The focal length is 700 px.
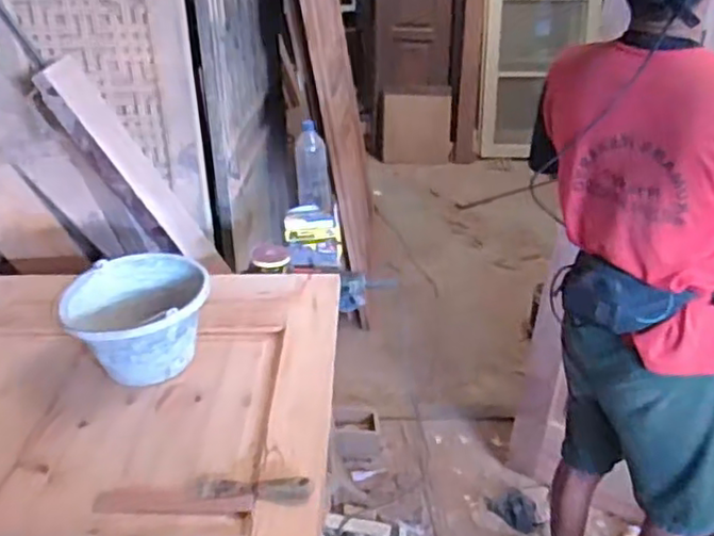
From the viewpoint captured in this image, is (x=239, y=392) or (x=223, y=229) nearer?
(x=239, y=392)

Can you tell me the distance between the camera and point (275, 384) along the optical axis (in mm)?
1278

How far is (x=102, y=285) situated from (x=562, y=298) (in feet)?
3.000

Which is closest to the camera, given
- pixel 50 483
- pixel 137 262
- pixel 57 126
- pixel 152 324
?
pixel 50 483

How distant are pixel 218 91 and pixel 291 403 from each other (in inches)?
49.13

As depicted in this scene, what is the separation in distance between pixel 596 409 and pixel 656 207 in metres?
0.563

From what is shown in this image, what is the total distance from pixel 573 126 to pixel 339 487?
1293 millimetres

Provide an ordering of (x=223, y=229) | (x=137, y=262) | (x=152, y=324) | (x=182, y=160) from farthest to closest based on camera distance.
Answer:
(x=223, y=229)
(x=182, y=160)
(x=137, y=262)
(x=152, y=324)

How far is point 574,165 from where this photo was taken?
1.280 metres

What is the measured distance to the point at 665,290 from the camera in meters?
1.228

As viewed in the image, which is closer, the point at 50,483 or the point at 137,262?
the point at 50,483

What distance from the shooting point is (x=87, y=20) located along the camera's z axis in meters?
1.873

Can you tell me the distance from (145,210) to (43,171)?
0.944 ft

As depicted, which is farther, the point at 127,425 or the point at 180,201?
the point at 180,201

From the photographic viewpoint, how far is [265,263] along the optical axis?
169.0 cm

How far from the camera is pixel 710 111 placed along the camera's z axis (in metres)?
1.057

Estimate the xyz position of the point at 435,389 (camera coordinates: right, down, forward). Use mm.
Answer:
(297, 458, 2641)

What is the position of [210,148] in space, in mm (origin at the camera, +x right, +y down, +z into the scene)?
(-448, -364, 2135)

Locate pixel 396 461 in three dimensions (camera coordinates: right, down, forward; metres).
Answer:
(0.128, 0.630, 2.277)

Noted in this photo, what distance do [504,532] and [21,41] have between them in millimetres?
1912

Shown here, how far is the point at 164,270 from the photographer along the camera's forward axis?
138.2cm

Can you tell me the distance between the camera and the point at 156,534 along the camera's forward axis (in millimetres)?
995

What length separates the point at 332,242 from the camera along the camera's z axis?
1852 mm
